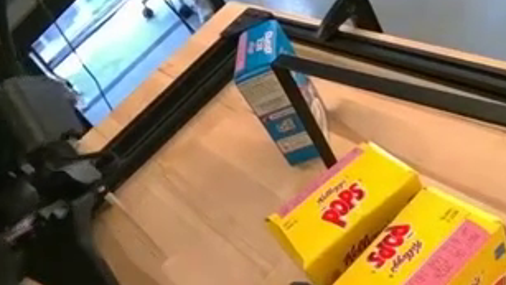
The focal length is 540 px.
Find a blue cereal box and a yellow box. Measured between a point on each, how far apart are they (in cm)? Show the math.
Blue cereal box: at (262, 40), depth: about 49.7 cm
Yellow box: at (328, 223), depth: about 26.3 cm
Offset across the image: about 16.7 cm
Depth offset = 49.7 - 26.3 = 23.4 cm
Distance = sqrt(offset across the image^2 + depth offset^2) = sqrt(16.7^2 + 23.4^2) = 28.7 cm
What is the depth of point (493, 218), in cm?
22.3
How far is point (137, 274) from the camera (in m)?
0.58
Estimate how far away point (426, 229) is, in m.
0.23
